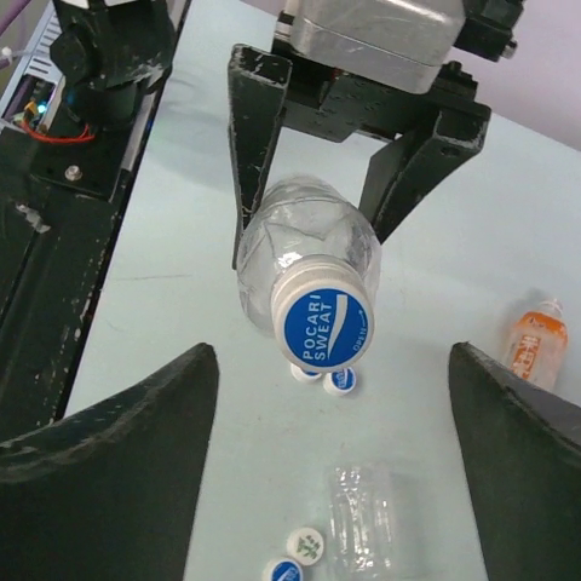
hey, in this photo is the white cap located at (323, 323) on the left or right side of the orange bottle located at (538, 339)?
Left.
From the camera's viewpoint, does the orange bottle located at (538, 339) sit closer or farther than the white cap located at (323, 323)?
Farther.
Hey, can you tell me if the white cap located at (323, 323) is wider than 0.5 in? Write 1 for yes and 0 for no.
1
